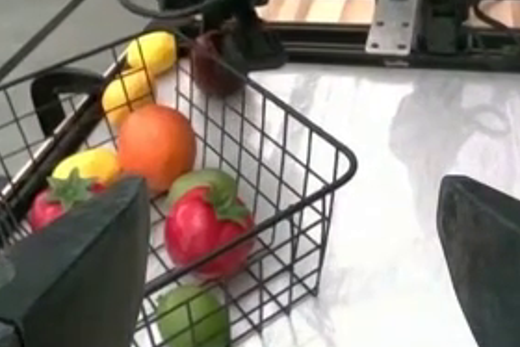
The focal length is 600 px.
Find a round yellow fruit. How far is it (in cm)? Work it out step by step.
Location: (151, 52)
Endpoints: (125, 53), (175, 53)
Apparent size = 175 - 125 = 50 px
True size ~ 6.0 cm
Distance = focal length * true size / apparent size = 600 * 6.0 / 50 = 72.0 cm
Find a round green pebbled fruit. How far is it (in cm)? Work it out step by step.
Location: (197, 331)
Endpoints: (156, 324), (229, 324)
Apparent size = 229 - 156 = 73 px
True size ~ 4.8 cm
Distance = focal length * true size / apparent size = 600 * 4.8 / 73 = 39.5 cm
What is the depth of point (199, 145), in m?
0.615
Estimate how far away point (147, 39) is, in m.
0.711
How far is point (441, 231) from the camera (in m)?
0.107
